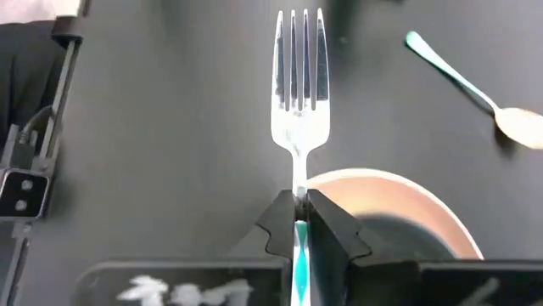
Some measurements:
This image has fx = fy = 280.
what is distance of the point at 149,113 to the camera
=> Along the camera's viewing axis, the point at 149,113 is 30.7 cm out.
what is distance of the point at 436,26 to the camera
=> Along the camera's viewing axis, the point at 436,26 is 34.6 cm out.
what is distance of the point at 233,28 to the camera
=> Along the camera's viewing axis, the point at 233,28 is 33.5 cm out.
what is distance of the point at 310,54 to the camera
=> Along the camera's viewing axis, the point at 310,54 is 12.1 cm out.
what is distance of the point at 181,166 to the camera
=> Along the camera's viewing axis, the point at 181,166 is 29.5 cm out.
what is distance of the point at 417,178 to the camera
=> Along the camera's viewing axis, the point at 417,178 is 30.2 cm out.
